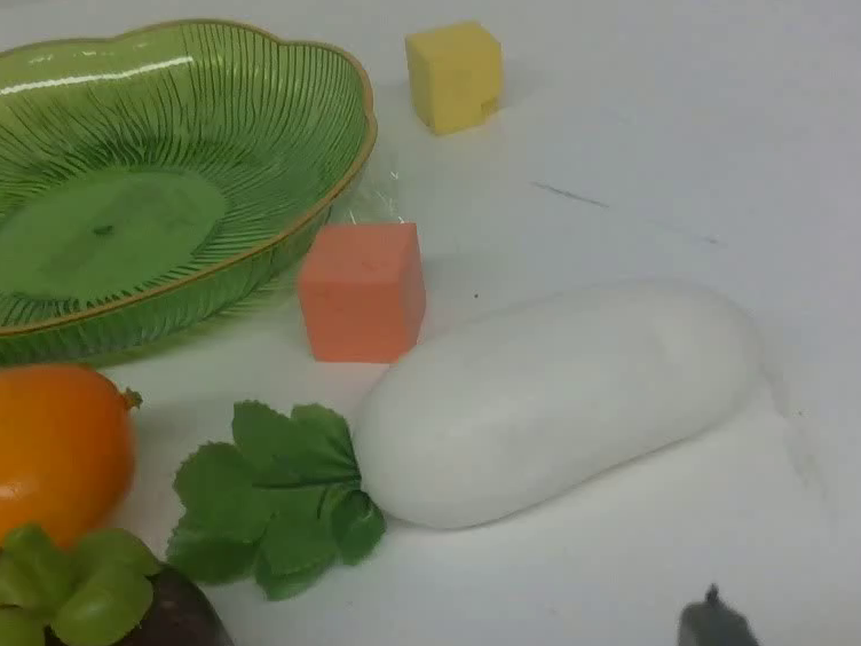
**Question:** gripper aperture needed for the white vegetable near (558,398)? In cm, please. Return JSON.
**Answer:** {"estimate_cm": 6}

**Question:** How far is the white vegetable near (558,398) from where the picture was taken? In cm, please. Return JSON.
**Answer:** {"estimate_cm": 29}

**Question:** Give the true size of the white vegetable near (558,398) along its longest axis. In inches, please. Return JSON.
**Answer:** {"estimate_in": 5}

